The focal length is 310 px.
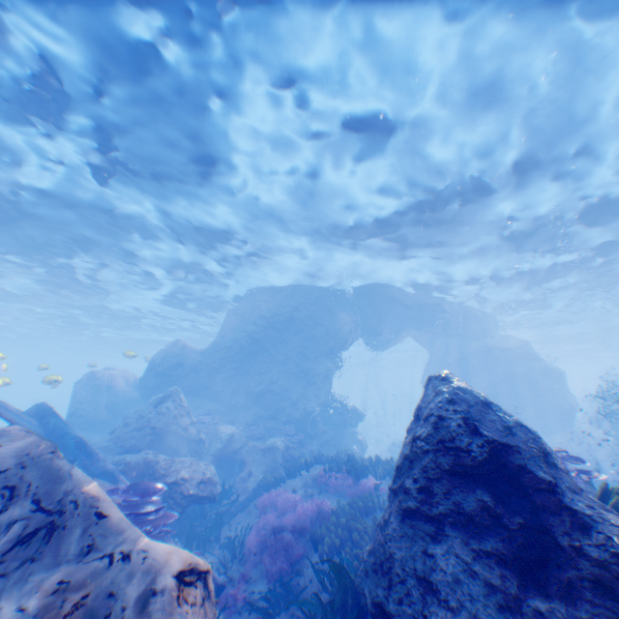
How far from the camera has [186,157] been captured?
11.2 m

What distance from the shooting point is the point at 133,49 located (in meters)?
7.86

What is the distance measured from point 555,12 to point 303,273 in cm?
1529

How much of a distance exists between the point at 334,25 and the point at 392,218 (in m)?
8.23

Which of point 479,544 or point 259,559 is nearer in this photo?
point 479,544

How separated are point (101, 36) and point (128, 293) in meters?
20.2

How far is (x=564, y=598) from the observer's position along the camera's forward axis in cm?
308

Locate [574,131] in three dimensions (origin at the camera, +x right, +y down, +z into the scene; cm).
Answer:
(842, -568, 985)

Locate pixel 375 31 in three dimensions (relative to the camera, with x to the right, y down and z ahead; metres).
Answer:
(1.58, -6.64, 7.39)

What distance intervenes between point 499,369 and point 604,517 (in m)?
23.7

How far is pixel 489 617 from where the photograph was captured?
3135 millimetres

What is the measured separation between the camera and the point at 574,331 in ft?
108

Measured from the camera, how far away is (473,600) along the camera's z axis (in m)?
3.24

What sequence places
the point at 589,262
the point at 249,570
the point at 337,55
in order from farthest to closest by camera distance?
the point at 589,262 > the point at 249,570 > the point at 337,55

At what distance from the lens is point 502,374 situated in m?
23.7

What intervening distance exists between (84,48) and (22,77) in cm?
236

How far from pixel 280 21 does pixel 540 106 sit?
7741 mm

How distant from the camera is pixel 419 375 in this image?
2911 inches

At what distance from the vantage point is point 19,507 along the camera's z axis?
3908mm

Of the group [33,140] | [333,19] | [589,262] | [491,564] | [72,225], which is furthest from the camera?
[589,262]

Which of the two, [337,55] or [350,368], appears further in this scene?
[350,368]

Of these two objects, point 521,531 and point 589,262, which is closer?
point 521,531

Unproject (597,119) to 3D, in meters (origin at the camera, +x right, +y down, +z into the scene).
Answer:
(8.79, -5.80, 9.45)
